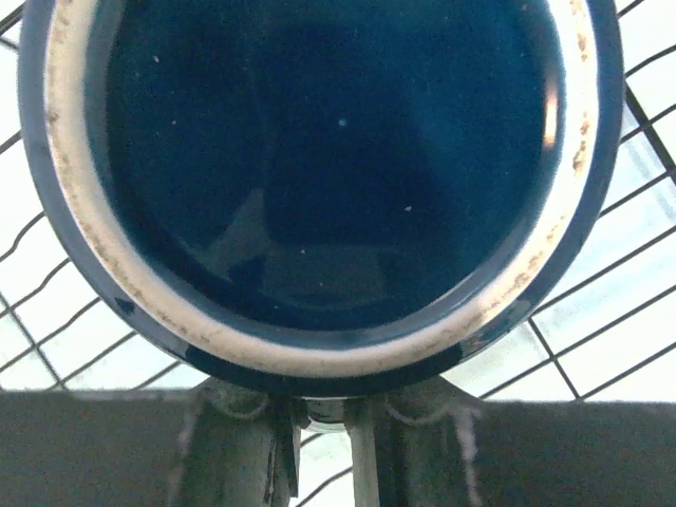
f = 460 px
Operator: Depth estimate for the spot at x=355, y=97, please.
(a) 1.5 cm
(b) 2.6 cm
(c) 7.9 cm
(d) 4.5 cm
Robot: c
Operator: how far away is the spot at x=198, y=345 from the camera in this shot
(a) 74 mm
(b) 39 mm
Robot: a
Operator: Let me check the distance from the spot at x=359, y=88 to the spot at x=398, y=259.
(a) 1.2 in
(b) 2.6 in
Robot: a
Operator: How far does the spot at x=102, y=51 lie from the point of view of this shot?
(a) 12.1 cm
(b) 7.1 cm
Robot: b
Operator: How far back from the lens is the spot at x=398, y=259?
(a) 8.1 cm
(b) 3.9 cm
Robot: a
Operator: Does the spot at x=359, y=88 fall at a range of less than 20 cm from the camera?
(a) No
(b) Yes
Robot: b
